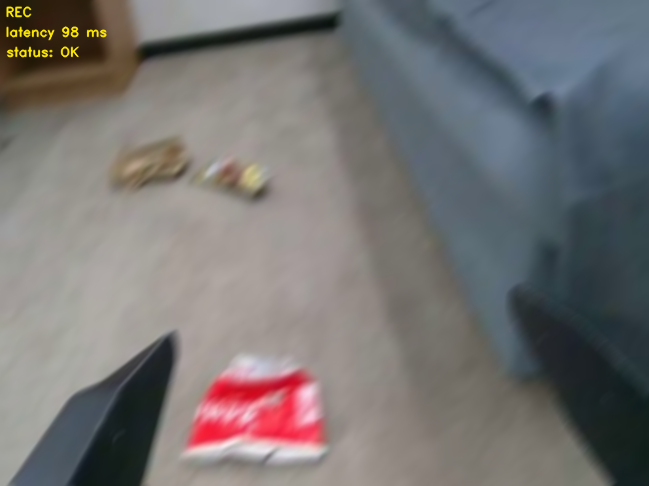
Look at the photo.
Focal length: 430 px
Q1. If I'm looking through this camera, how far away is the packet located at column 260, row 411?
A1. 0.521 m.

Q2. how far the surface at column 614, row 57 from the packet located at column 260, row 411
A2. 0.458 m.

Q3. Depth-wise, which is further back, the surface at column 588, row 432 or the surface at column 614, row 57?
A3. The surface at column 614, row 57.

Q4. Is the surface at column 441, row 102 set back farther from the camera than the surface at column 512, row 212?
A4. Yes.

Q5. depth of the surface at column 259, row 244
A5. 0.785 m.

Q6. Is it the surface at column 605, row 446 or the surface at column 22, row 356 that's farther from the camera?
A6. The surface at column 22, row 356.

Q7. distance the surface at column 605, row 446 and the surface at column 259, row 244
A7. 0.717 m.

